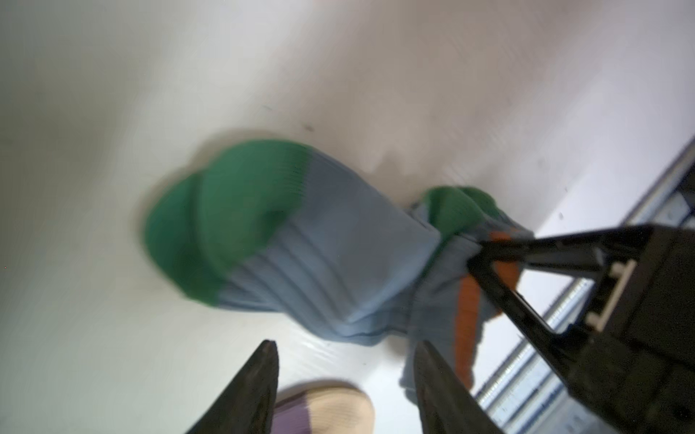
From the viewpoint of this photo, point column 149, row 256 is 12.7 centimeters away.
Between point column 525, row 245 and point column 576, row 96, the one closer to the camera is point column 525, row 245.
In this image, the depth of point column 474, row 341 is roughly 13.1 centimeters.
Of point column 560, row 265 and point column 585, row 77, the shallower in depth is point column 560, row 265.
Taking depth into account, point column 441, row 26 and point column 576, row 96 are 10.0 centimeters apart.
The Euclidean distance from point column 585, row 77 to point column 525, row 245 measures 11.0 centimeters.
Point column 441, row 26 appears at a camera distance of 12.5 centimeters.
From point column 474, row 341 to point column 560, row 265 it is 5.7 centimeters.
